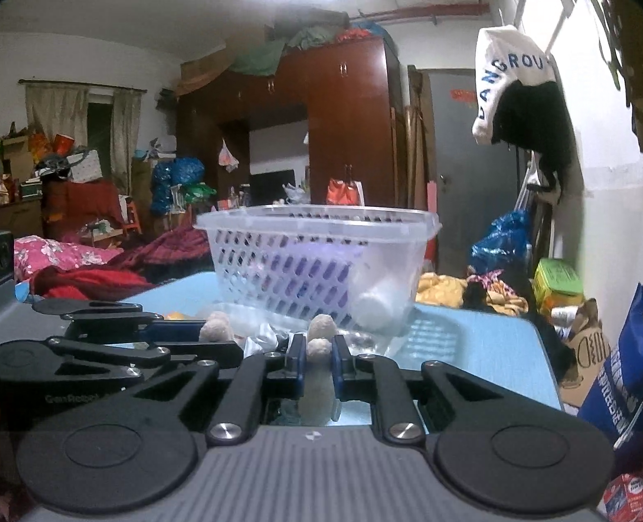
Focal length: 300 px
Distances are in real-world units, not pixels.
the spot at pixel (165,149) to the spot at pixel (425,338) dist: 4.05 m
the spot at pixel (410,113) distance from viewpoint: 2.51 m
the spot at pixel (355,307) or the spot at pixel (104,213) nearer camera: The spot at pixel (355,307)
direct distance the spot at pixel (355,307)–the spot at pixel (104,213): 3.21 m
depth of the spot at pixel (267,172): 3.12 m
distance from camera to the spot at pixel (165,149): 3.40 m
